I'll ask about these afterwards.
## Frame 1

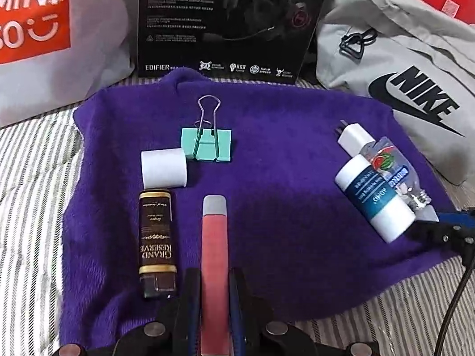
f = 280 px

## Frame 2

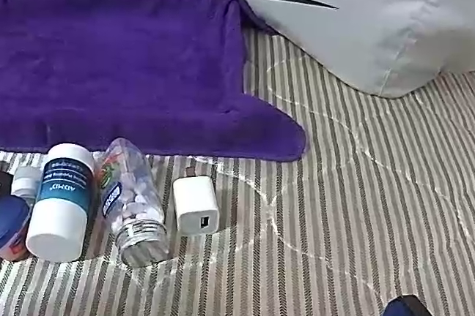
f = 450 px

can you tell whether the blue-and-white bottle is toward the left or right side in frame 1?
right
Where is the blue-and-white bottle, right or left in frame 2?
left
